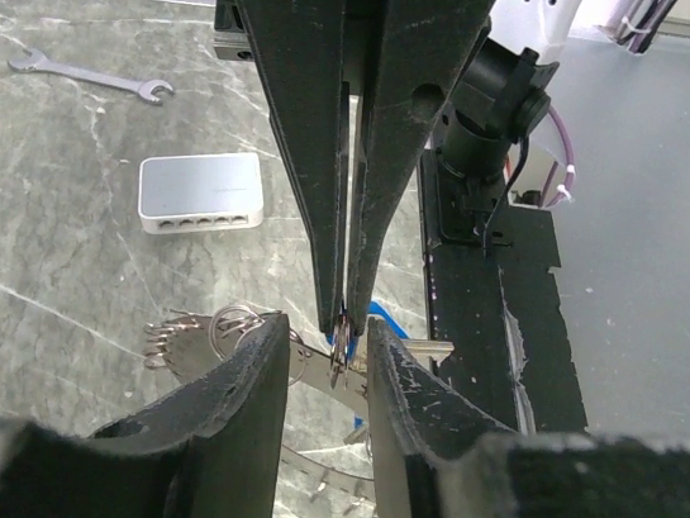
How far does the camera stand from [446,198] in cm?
51.5

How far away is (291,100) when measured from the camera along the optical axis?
0.121m

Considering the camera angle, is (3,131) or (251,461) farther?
(3,131)

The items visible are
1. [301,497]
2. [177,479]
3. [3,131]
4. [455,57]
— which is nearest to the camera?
[177,479]

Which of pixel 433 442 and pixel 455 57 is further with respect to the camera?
pixel 455 57

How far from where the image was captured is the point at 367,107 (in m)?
0.126

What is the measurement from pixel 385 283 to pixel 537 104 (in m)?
0.188

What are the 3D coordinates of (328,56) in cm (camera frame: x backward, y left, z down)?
(-11.3, 0.3, -4.2)

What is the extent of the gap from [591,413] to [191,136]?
1.428 feet

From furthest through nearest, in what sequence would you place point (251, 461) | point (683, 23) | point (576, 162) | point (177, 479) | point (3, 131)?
point (683, 23) > point (576, 162) > point (3, 131) > point (251, 461) > point (177, 479)

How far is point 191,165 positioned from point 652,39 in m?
0.644

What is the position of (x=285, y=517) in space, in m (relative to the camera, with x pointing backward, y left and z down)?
(-0.359, 0.039, 0.171)

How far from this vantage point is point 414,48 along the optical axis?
0.111m

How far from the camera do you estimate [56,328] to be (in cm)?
41.4

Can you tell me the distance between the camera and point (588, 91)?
0.648 meters

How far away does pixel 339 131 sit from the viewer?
127 mm

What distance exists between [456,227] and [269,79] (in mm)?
400

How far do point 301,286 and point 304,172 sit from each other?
329mm

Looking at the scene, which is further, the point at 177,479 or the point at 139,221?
the point at 139,221

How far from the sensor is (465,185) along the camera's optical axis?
0.524m

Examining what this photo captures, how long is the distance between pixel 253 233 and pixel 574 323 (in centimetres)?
28.8

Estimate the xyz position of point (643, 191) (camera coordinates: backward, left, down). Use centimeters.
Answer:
(-56.4, -31.2, -7.0)

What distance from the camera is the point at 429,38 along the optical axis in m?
0.109
